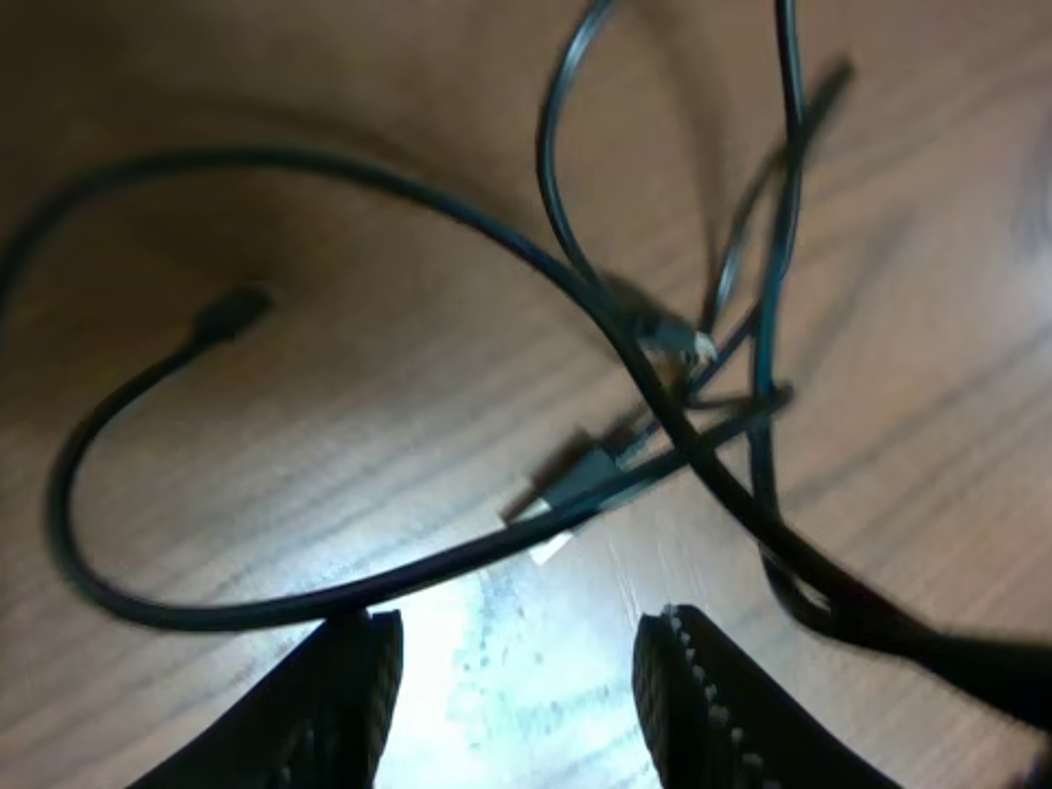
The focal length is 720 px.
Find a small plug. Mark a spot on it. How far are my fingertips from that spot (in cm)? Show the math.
Where the fingertips would meet: pixel (513, 647), depth ≈ 9.5 cm
Small plug: pixel (224, 318), depth ≈ 16.4 cm
Forward = object depth - fingertip depth = 16.4 - 9.5 = 6.9 cm
Right of the fingertips ≈ -6.7 cm
Down from the fingertips ≈ -5.1 cm
Distance = √(forward² + right² + down²) = √(6.9² + (-6.7)² + (-5.1)²) = 10.9 cm
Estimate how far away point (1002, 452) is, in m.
0.240
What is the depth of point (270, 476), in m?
0.170
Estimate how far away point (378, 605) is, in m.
0.182
